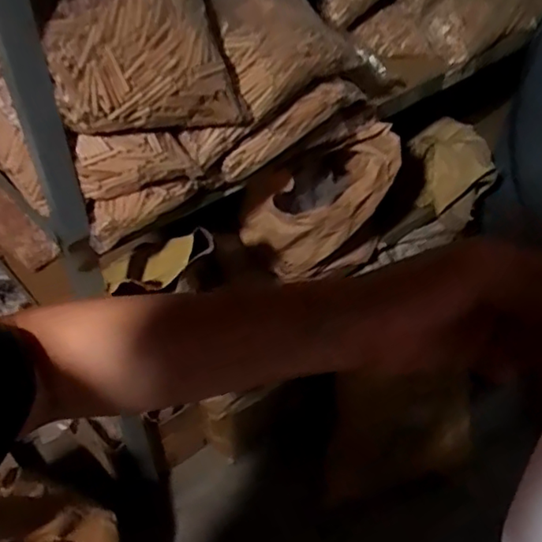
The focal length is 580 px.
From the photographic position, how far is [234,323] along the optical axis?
351 millimetres

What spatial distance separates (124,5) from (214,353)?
0.491 m

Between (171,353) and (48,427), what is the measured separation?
1025mm

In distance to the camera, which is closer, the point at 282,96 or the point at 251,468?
the point at 282,96

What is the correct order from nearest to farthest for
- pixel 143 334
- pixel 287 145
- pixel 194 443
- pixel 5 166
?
pixel 143 334
pixel 5 166
pixel 287 145
pixel 194 443

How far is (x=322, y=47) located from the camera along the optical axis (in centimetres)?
84.3

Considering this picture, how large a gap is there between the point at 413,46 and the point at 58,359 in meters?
1.112

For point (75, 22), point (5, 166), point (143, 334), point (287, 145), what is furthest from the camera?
point (287, 145)

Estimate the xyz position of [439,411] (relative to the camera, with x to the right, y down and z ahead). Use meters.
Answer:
(0.397, 0.333, 1.327)

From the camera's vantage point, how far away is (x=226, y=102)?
0.784 meters

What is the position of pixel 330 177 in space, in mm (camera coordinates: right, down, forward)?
(120, -184, 1213)

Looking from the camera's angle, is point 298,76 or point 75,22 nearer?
point 75,22

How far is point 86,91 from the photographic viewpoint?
687mm

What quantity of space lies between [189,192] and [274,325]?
0.566 metres

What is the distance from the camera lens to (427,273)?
307 mm

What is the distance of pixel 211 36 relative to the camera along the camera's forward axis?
0.722m

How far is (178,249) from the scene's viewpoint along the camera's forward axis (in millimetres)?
978

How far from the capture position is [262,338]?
34.9 centimetres

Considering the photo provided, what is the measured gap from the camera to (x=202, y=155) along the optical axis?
0.840 meters

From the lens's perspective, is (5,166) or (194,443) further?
(194,443)

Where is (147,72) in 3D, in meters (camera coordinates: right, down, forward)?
(-0.140, -0.221, 0.703)

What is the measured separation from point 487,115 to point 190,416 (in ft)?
3.825

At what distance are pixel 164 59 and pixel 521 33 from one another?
0.926m
